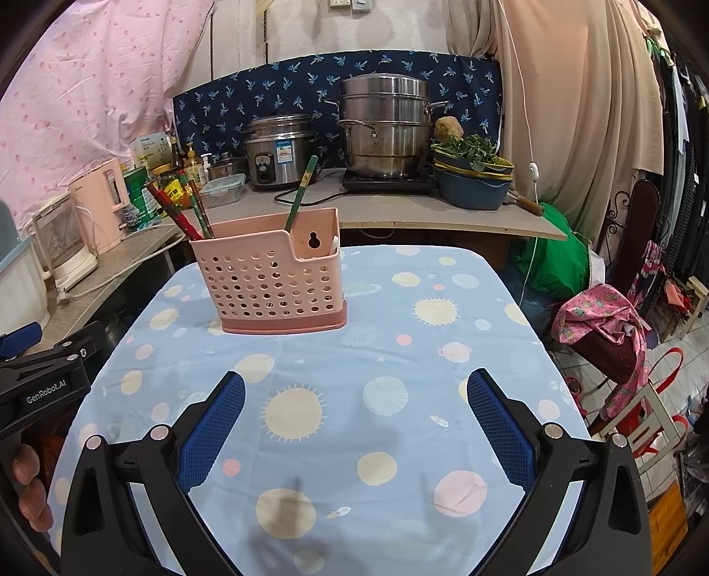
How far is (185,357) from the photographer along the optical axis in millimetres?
327

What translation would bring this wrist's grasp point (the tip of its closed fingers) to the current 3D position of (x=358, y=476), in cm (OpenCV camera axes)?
(0.1, 12.2, 7.7)

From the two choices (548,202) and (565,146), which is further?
(548,202)

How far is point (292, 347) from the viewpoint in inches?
13.36

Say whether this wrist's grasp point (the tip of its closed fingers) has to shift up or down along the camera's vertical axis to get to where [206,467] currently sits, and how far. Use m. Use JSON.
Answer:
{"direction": "down", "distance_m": 0.021}

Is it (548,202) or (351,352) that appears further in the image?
(548,202)

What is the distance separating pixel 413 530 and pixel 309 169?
0.372 meters

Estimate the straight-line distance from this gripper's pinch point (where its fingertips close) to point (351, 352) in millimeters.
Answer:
200

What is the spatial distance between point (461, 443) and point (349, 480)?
0.363 feet

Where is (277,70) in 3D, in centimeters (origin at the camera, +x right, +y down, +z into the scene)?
(-31.8, -91.2, 78.6)

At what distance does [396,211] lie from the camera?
0.651 m

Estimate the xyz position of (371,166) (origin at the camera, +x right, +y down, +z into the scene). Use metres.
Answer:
(0.043, -0.380, 0.733)

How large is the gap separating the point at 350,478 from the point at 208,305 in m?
0.362

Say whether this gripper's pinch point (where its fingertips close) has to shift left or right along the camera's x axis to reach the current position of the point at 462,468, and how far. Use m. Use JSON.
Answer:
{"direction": "right", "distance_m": 0.095}

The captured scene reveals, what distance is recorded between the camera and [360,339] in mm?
345

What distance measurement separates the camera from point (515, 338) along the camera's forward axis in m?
0.329

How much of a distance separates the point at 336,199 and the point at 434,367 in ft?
1.918

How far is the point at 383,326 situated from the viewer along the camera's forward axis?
1.191 ft

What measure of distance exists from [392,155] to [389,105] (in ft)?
0.495

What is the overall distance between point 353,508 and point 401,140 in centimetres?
79.4

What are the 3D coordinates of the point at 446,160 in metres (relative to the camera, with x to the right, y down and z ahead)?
(0.237, -0.360, 0.628)

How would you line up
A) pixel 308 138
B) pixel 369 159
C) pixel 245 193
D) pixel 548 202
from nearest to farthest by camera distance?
pixel 369 159
pixel 308 138
pixel 245 193
pixel 548 202

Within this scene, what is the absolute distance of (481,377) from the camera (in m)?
0.100

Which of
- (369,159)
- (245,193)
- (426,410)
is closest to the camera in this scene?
(426,410)

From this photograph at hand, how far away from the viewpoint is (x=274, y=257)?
299 mm

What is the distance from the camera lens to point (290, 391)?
28.5cm
